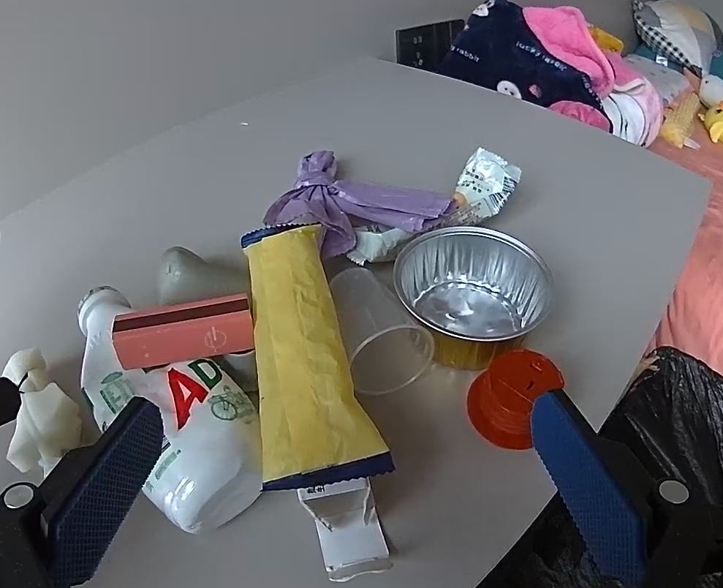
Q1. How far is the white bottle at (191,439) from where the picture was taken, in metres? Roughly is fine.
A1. 0.16 m

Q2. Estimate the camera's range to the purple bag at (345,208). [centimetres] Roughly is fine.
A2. 29 cm

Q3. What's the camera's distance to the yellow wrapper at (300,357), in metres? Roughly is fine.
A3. 0.18 m

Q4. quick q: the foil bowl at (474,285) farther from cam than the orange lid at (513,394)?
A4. Yes

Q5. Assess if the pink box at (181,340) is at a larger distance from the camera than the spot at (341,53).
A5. No

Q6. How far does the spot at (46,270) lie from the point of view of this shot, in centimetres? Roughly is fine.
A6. 29 cm

